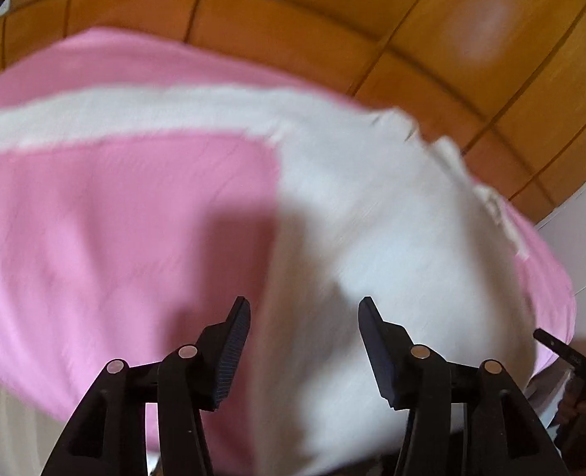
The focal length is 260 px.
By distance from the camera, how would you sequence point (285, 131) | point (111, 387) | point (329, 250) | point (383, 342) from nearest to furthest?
point (111, 387) < point (383, 342) < point (329, 250) < point (285, 131)

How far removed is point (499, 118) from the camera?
44.7 centimetres

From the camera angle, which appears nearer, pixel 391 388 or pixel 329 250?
pixel 391 388

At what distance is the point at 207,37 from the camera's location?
0.377 metres

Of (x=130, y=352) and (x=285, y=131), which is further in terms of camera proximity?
(x=285, y=131)

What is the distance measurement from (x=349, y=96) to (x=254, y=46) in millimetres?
227

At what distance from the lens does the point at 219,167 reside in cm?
20.8

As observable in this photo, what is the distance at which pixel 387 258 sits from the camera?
206mm

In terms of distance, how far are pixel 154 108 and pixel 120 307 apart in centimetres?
20.7

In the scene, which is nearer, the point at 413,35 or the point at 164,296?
the point at 164,296

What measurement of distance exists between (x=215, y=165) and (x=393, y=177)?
198 mm

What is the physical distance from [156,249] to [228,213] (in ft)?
0.196

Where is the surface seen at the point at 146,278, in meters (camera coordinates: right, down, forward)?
(-0.088, 0.024, 0.137)

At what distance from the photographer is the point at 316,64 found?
0.434 meters

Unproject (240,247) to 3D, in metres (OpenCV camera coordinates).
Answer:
(-0.036, 0.007, 0.175)

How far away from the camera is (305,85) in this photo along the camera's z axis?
426 millimetres

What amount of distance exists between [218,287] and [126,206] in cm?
8.9

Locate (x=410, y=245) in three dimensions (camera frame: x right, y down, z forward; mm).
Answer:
(106, 7, 219)

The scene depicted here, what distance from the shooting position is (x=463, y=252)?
0.792 ft

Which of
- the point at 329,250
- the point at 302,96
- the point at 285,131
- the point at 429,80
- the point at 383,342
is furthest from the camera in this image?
the point at 429,80

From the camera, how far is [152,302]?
13.1 centimetres

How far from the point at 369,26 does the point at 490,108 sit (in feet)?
1.186

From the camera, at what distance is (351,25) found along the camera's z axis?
0.358 meters
